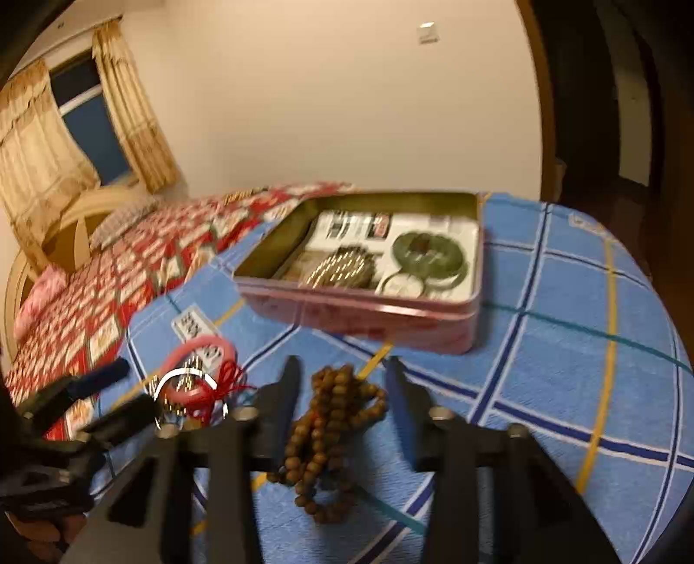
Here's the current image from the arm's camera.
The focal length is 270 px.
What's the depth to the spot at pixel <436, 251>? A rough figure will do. 8 inches
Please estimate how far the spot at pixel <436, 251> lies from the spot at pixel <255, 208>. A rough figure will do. 16 inches
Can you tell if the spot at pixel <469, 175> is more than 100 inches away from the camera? No
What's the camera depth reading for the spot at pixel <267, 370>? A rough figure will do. 8 inches
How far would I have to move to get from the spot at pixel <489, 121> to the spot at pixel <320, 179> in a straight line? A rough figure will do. 42 inches
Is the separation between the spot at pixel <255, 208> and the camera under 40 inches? Yes
